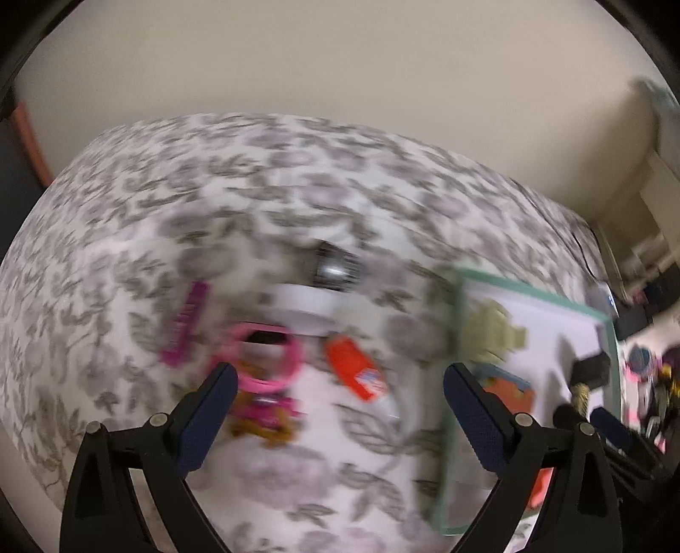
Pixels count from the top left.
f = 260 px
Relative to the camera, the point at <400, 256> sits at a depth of 10in.
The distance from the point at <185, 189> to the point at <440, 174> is 14in.
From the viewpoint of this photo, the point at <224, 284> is 9in away.
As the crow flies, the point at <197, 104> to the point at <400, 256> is 21in.
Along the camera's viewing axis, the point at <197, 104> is 15in out.
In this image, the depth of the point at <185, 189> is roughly 11in.
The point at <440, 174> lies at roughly 13in from the camera.
